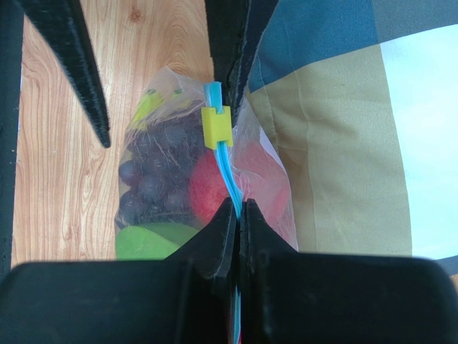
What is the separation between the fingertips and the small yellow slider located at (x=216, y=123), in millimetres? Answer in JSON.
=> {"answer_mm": 57}
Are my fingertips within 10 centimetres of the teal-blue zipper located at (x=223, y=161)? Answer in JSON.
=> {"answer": true}
